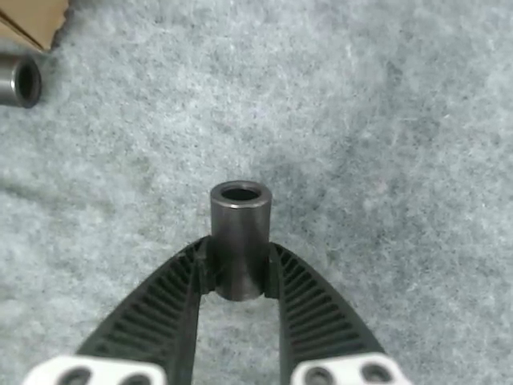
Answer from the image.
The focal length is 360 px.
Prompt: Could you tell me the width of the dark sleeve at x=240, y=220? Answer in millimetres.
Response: 17

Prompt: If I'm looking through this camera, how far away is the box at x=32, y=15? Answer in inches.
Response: 4.7

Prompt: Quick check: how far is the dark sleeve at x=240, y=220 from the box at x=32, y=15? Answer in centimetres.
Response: 9.6

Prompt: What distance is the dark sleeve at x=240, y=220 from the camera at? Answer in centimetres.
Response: 11.1

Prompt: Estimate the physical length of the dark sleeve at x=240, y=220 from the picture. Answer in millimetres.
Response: 41

